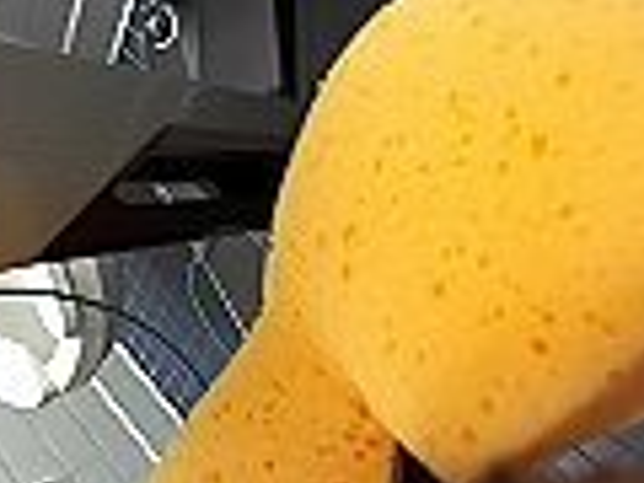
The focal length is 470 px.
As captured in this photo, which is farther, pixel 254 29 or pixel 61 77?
pixel 254 29

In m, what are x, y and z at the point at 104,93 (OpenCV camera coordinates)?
(-0.080, -0.055, 0.181)

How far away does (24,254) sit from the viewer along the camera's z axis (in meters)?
0.162

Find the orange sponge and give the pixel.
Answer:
[523, 233]

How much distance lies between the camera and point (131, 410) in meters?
1.218

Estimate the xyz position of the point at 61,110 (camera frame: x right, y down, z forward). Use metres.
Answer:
(-0.087, -0.044, 0.165)

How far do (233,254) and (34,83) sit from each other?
1.364 ft

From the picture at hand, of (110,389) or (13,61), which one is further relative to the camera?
(110,389)

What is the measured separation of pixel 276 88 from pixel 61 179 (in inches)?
15.39

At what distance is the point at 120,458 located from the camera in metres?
1.135

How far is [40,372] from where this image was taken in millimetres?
824

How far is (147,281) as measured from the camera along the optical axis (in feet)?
3.655

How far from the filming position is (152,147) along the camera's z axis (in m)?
0.202

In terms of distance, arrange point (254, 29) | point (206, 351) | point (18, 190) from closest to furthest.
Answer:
point (18, 190), point (254, 29), point (206, 351)

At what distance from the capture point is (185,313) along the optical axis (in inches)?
41.95

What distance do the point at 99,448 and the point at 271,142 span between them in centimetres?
114.3

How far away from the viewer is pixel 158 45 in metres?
0.623
